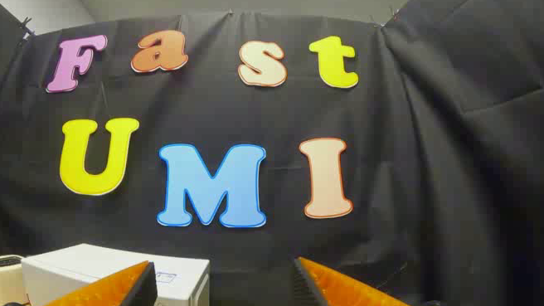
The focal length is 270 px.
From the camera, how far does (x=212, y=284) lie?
0.72 m

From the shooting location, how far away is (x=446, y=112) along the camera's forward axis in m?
0.71

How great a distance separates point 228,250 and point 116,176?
0.46m

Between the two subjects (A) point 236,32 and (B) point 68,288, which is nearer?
(B) point 68,288

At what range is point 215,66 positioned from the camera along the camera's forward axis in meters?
0.92

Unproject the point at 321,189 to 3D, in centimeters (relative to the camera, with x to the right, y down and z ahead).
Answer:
(16.3, 13.3, 84.9)

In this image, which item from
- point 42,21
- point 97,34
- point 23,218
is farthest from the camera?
point 42,21

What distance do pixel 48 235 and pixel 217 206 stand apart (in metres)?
0.65

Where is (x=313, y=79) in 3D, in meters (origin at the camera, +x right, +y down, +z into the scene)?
(0.165, -0.311, 0.959)

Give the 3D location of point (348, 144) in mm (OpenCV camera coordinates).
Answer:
(268, -32, 897)

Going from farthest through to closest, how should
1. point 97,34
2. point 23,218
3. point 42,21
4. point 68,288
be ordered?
point 42,21, point 97,34, point 23,218, point 68,288

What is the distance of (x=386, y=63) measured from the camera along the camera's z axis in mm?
964

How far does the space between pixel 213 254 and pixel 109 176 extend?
1.488 feet

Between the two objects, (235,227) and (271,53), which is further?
(271,53)

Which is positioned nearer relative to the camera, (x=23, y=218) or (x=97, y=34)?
(x=23, y=218)

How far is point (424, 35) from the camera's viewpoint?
763 millimetres

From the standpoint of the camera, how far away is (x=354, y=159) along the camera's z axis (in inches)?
34.80

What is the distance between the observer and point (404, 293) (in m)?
0.70

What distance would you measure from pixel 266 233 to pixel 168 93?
63.7 cm

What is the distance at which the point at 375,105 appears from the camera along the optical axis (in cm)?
93.2

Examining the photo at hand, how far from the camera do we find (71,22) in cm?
155.9

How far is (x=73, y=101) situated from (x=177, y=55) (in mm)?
464

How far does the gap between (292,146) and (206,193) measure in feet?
1.07
